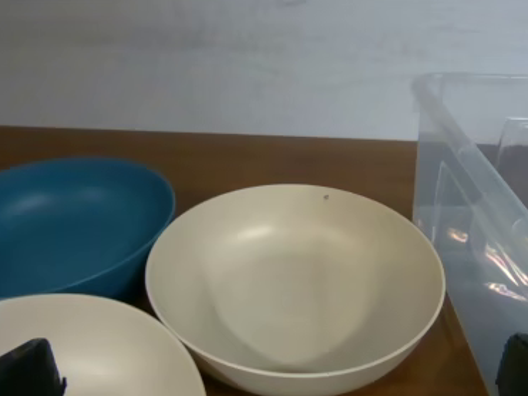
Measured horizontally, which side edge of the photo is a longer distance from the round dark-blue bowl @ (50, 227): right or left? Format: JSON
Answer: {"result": "right"}
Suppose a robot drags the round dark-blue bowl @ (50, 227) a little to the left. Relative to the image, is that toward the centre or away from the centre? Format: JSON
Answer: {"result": "away from the centre"}
